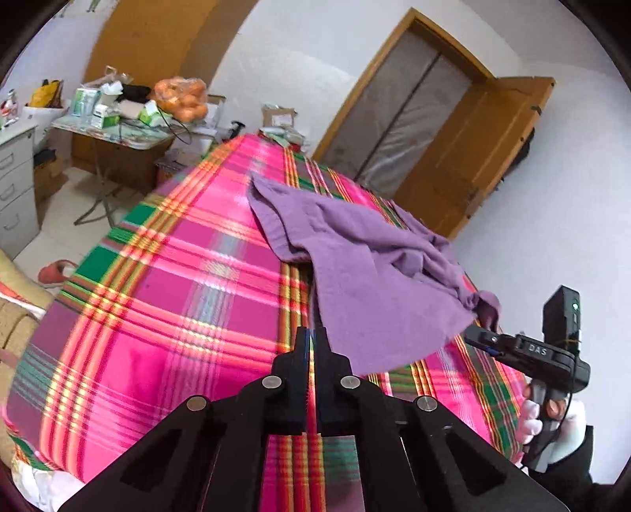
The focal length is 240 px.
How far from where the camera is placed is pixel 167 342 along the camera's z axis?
13.0 centimetres

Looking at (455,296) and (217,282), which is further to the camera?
(455,296)

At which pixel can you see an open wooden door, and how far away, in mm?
(492, 157), 965 mm

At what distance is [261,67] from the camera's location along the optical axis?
1.21 m

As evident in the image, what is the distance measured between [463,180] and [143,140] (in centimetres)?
157.8

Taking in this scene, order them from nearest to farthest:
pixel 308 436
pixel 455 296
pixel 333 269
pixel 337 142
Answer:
pixel 308 436 < pixel 333 269 < pixel 455 296 < pixel 337 142

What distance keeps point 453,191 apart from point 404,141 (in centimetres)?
83.8

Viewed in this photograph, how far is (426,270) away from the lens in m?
0.38

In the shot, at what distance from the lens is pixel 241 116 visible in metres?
1.43

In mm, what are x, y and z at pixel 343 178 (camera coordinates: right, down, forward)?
(87, -273, 677)

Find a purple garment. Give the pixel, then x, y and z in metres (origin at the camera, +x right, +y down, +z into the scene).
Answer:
(366,275), at (0.059, 0.006, 0.269)

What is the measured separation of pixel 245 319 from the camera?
0.18 metres

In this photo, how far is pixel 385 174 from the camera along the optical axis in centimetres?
199.3

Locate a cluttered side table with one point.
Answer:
(118, 126)

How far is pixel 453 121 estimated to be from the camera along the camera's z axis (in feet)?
4.87

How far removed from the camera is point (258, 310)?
18.9cm

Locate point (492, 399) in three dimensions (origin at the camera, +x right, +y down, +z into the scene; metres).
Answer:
(0.264, 0.190, 0.249)

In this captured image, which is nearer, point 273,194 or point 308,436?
point 308,436

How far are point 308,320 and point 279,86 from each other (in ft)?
5.69

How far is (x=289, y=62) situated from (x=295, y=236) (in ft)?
5.53
